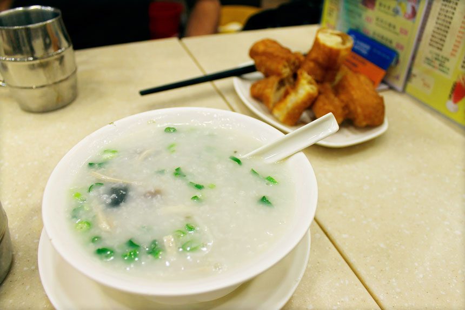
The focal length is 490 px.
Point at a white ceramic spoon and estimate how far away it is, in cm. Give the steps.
Position in the image: (297, 140)
Opposite edges: (240, 157), (337, 121)
Apparent size = √((337 - 240)² + (157 - 121)²) = 103 px
Real size ≈ 7.0 cm
Depth = focal length × real size / apparent size = 490 × 7.0 / 103 = 33.3 cm
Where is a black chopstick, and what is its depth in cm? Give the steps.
Position in the image: (200, 79)
Opposite edges: (139, 92), (254, 67)
Apparent size = √((254 - 139)² + (92 - 67)²) = 118 px
Real size ≈ 12.4 cm
Depth = focal length × real size / apparent size = 490 × 12.4 / 118 = 51.5 cm
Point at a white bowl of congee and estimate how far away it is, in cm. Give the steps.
Position in the image: (178, 205)
Opposite edges: (42, 209), (314, 196)
Apparent size = √((314 - 42)² + (209 - 196)²) = 272 px
Real size ≈ 16.7 cm
Depth = focal length × real size / apparent size = 490 × 16.7 / 272 = 30.1 cm
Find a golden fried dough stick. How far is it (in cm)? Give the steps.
Position in the image: (296, 99)
Opposite edges: (281, 121), (311, 77)
Apparent size = √((311 - 281)² + (121 - 77)²) = 53 px
Real size ≈ 5.1 cm
Depth = focal length × real size / apparent size = 490 × 5.1 / 53 = 47.2 cm
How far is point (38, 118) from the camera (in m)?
0.477
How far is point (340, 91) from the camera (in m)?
0.472
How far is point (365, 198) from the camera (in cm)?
39.2
